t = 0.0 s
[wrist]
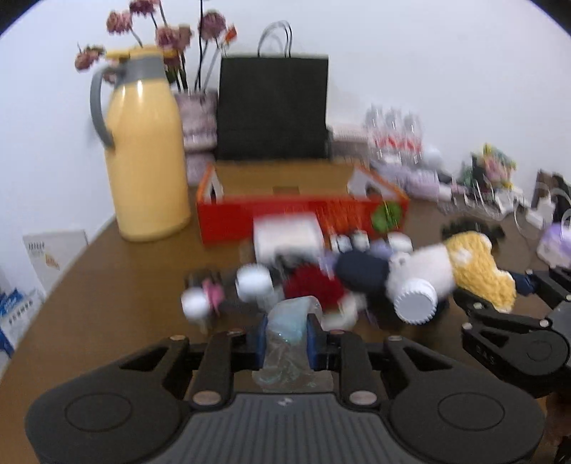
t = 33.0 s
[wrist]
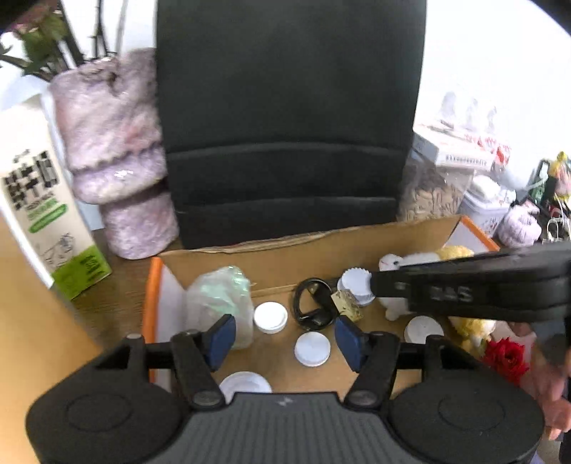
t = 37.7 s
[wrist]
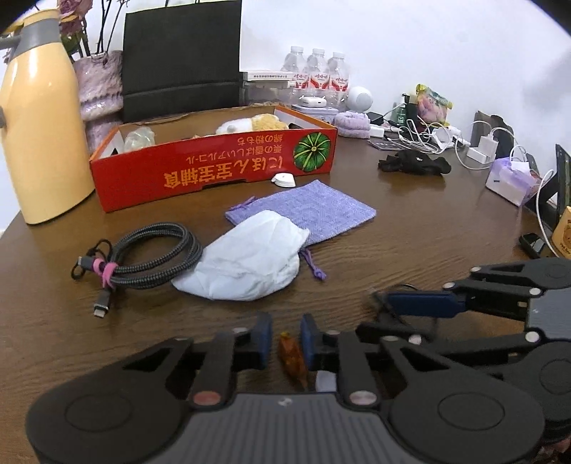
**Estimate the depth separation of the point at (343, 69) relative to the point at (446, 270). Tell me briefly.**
The point at (343, 69) is farther by 35.0 cm.

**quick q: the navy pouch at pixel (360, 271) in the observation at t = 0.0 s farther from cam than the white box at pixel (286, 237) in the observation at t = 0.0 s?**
No.

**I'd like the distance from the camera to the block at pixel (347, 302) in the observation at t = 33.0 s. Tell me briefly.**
22.6 cm, roughly.

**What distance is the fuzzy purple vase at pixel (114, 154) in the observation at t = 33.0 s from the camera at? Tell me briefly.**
Roughly 19.2 cm.

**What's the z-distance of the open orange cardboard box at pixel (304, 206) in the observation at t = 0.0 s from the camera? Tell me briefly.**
It's 35.5 cm away.

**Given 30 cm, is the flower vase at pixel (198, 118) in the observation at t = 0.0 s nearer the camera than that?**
No.

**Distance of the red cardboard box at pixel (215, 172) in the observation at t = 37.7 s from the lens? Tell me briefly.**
Roughly 29.7 cm from the viewpoint.

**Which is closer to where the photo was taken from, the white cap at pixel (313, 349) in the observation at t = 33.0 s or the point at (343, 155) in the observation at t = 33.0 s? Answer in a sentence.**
The white cap at pixel (313, 349) in the observation at t = 33.0 s is nearer.

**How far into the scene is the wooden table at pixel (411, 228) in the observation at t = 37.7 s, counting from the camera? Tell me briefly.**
Maybe 27.2 cm.

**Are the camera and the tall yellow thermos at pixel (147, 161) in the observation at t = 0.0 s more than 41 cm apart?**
No.

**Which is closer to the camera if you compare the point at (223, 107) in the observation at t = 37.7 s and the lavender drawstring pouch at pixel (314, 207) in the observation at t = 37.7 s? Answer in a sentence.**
The nearer one is the lavender drawstring pouch at pixel (314, 207) in the observation at t = 37.7 s.

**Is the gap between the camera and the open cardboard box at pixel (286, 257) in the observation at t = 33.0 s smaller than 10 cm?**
No.

